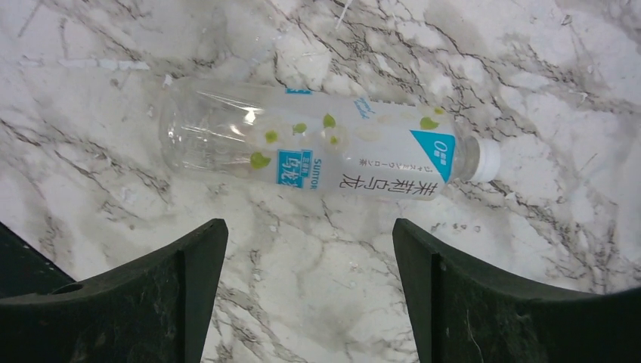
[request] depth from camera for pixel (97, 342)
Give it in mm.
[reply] roughly 64 millimetres
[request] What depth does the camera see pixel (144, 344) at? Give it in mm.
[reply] roughly 81 millimetres
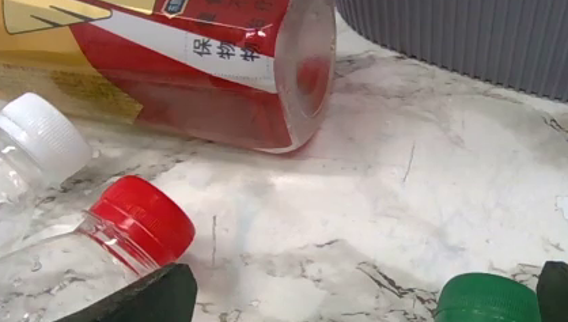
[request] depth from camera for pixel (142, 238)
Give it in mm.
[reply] roughly 194 millimetres
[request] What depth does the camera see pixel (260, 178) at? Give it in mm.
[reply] roughly 248 millimetres
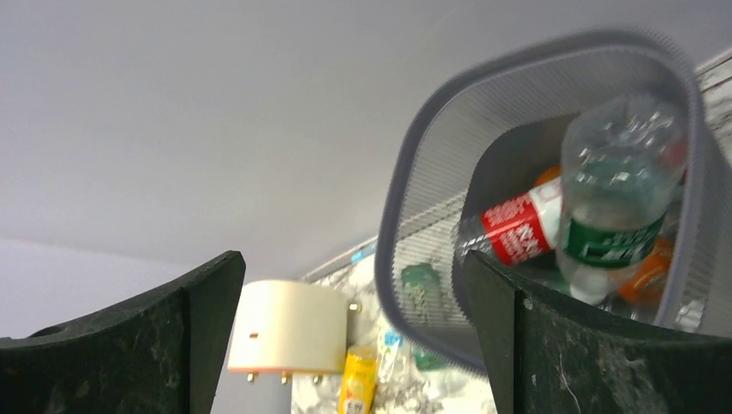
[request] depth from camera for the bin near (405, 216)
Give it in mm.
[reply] roughly 385 millimetres
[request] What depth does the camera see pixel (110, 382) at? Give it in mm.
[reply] roughly 72 millimetres
